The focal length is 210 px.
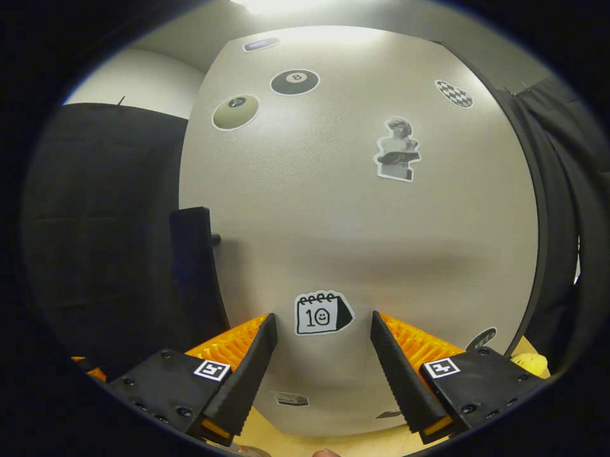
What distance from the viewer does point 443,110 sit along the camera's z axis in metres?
0.137

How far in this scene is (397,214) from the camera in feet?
0.455

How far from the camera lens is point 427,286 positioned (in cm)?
13.4

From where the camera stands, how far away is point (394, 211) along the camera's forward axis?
13.9cm

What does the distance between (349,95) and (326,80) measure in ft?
0.119

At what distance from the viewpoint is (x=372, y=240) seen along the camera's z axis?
0.140 m

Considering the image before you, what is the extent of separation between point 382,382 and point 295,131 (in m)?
0.274

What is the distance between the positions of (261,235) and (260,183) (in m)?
0.044

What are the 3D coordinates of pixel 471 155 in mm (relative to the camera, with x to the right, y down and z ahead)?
(157, -82, 133)

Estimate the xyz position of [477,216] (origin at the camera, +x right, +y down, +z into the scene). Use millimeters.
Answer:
(151, -13, 131)

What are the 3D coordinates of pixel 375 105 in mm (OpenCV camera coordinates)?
(61, -129, 145)

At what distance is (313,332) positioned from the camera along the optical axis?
5.57 inches

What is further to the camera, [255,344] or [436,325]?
[436,325]

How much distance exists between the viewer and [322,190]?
14.5 cm

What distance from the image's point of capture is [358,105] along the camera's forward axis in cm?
14.7

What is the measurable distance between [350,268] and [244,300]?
0.293 feet

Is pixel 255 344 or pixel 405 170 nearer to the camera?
pixel 255 344

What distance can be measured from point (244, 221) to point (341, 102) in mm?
145

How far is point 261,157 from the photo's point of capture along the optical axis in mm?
151

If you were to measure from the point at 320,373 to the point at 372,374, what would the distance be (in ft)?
0.161
